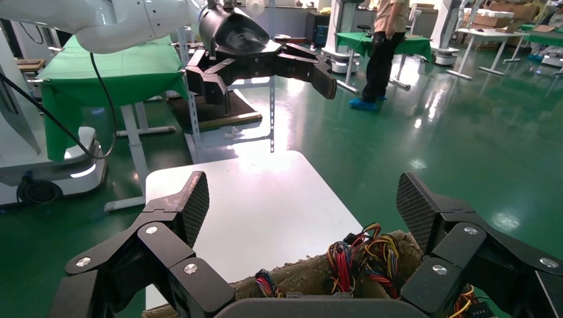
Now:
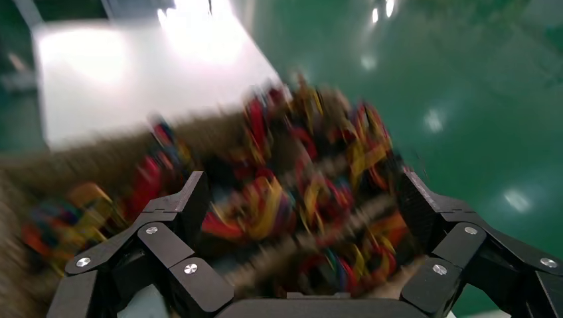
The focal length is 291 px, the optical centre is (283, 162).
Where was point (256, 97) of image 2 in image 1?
[337, 239]
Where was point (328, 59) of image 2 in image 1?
[379, 167]
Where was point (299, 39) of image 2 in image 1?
[348, 150]
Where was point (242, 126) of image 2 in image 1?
[325, 263]
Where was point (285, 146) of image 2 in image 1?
[366, 283]
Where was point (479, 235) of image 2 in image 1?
on the gripper
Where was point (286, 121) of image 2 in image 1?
[365, 259]
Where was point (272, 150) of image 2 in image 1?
[354, 286]
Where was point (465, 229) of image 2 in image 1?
on the gripper
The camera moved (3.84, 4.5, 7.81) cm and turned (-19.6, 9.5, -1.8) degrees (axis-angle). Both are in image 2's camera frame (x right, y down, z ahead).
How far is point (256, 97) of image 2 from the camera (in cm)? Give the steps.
Match in image 1: (337, 239)
Lens distortion: small
Corrected for the turn = (337, 239) rotated by (19.6, -9.5, 1.8) degrees = (286, 138)
Parallax in y = 138 - 97 = 41 px
Pixels from centre = 138 - 162 = -24 px
Depth = (focal length * move down - pixels from centre * move ahead) / parallax = (291 * 4.5 - (-24) * 7.81) / 41 = (1309.5 - (-187.44)) / 41 = 1496.94 / 41 = 36.5 cm
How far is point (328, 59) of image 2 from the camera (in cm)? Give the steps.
Match in image 1: (379, 167)
Lens distortion: small
Corrected for the turn = (379, 167) rotated by (19.6, -9.5, 1.8) degrees = (332, 68)
Parallax in y = 68 - 59 = 9 px, too small to triangulate
Depth by eye: about 215.2 cm
